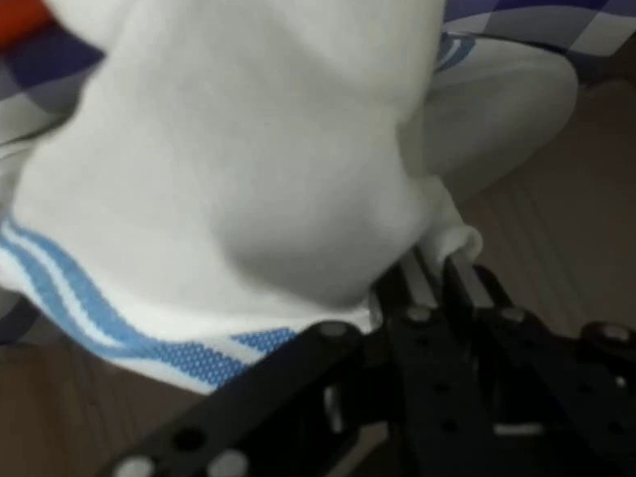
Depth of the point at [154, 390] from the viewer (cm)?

~43.0 cm.

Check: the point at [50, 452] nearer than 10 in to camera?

Nope.

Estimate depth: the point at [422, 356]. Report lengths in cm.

~11.0 cm.

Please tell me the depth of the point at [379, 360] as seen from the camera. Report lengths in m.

~0.123 m.

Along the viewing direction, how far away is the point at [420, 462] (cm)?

~8.3 cm.

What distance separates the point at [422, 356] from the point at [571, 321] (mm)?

~298 mm.

